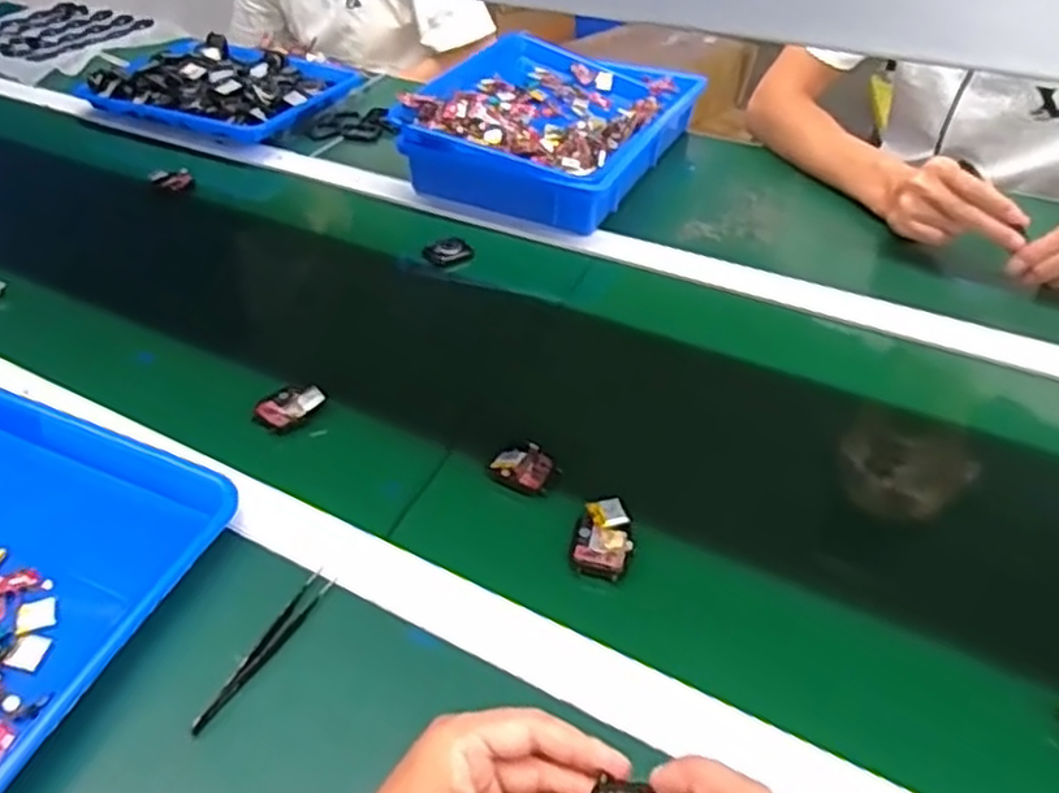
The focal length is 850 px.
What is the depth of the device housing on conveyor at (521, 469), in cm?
60.8
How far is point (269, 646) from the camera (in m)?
0.491
